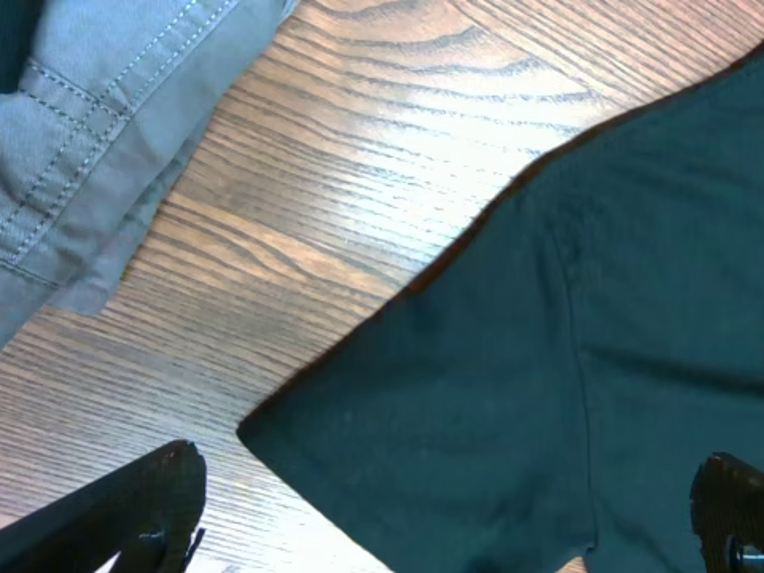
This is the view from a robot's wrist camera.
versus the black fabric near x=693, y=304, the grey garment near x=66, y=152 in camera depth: closer
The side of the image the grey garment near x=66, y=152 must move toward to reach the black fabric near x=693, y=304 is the right.
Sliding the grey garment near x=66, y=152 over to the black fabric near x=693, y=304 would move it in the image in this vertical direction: down.
